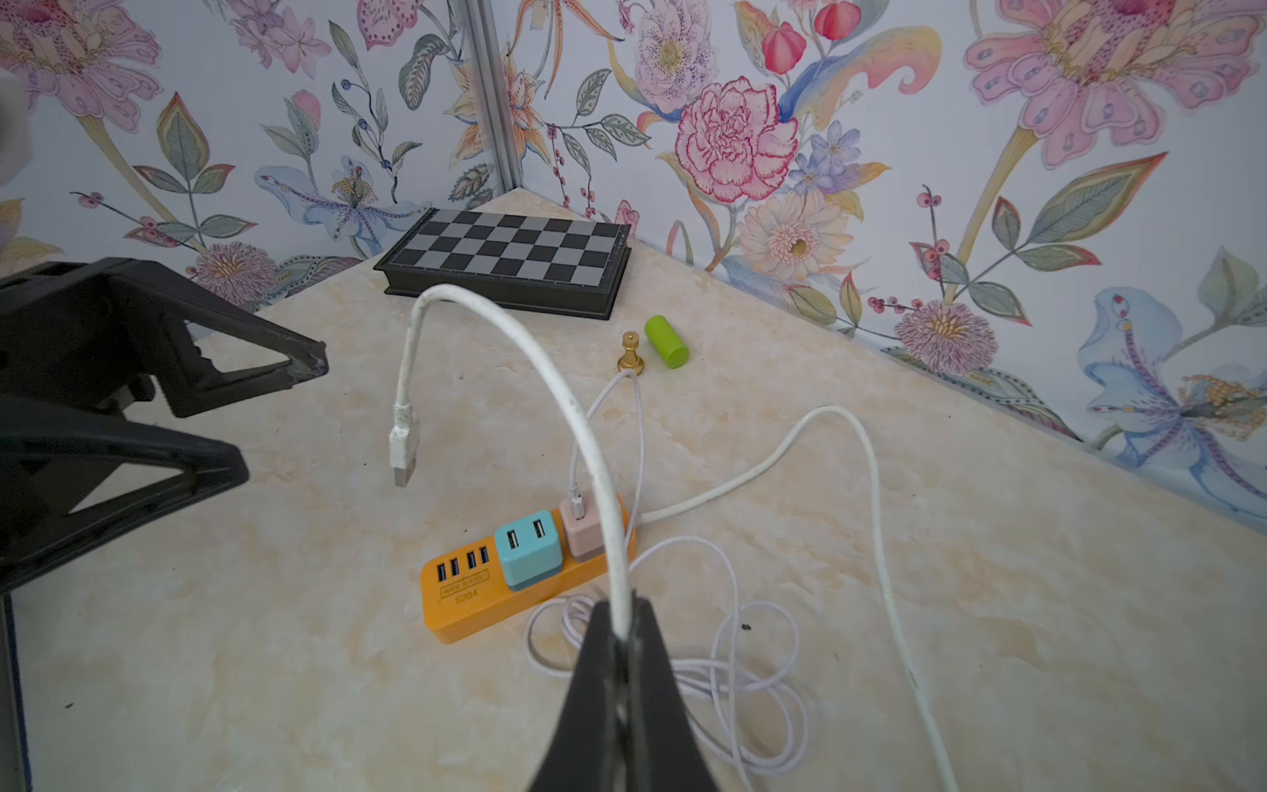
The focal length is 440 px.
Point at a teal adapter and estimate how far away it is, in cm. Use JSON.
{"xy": [528, 548], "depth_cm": 28.7}
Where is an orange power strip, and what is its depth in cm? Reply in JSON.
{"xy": [474, 597], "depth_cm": 31.2}
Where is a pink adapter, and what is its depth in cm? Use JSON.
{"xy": [584, 532], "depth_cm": 29.8}
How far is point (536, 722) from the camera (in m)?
0.290
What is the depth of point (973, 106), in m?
0.371
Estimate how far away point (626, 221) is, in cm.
70.3
